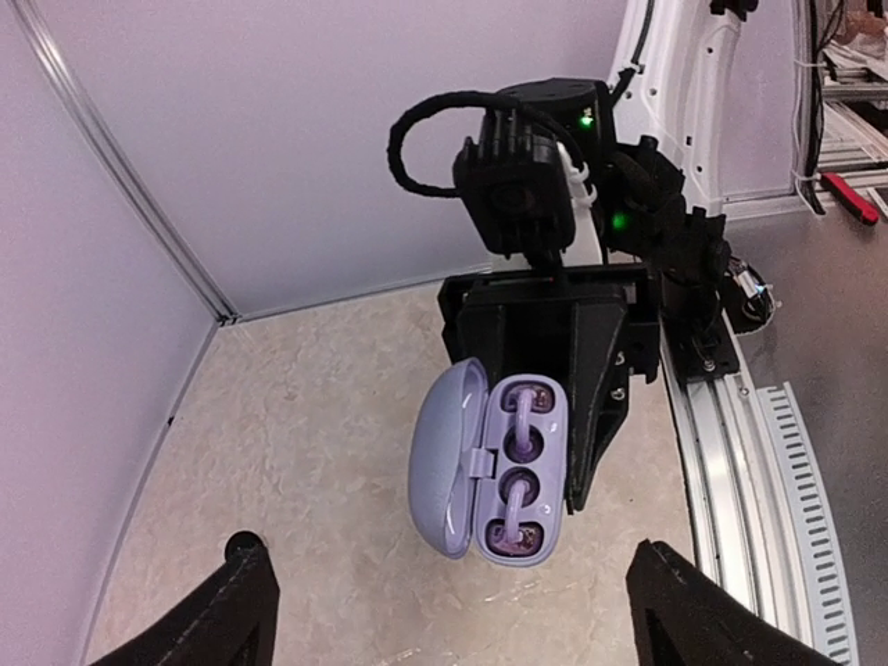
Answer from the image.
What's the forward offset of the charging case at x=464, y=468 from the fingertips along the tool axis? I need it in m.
0.049 metres.
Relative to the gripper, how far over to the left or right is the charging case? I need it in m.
Right: 0.005 metres.
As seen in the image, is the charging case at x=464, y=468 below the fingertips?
No.
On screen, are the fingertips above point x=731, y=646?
Yes.
